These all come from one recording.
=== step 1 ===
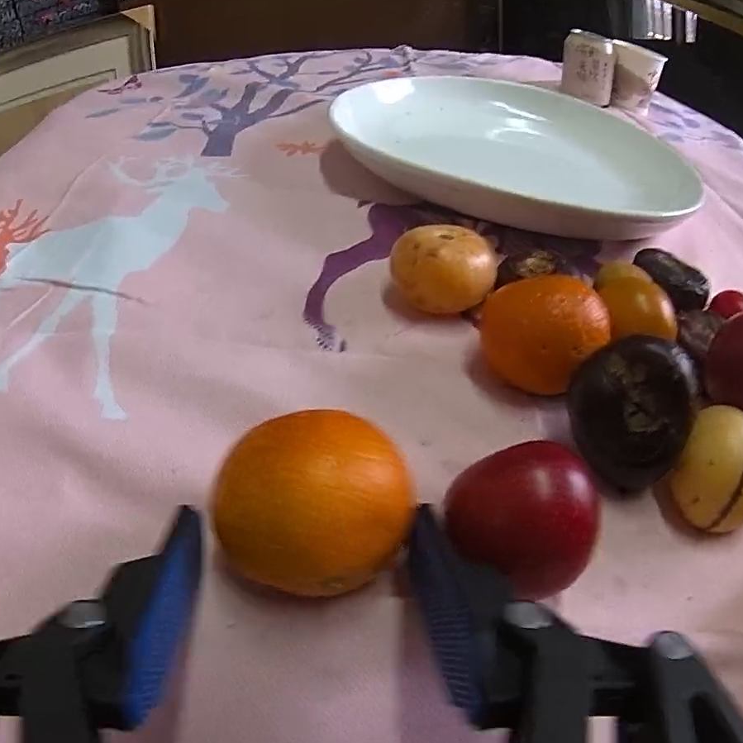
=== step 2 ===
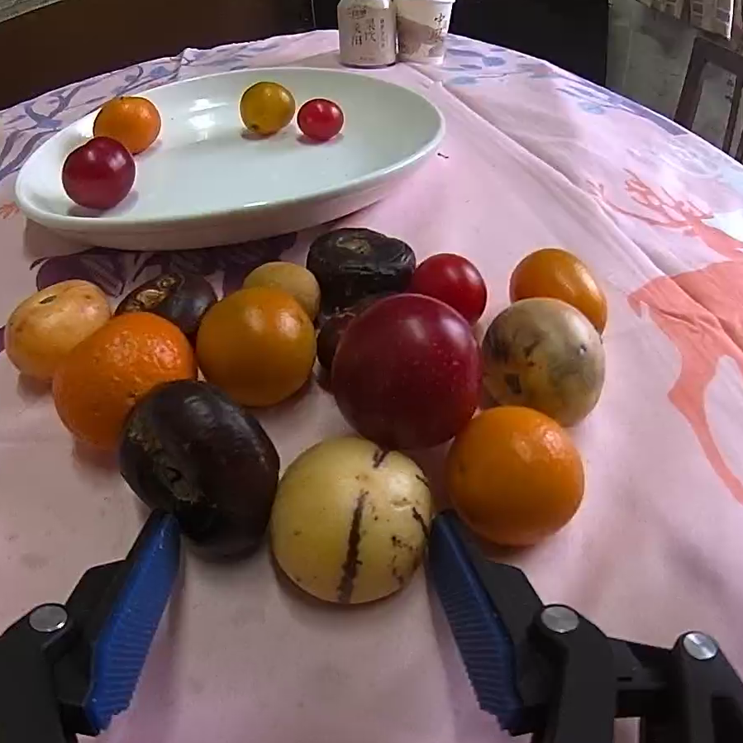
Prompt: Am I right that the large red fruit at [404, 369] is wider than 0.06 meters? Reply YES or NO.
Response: NO.

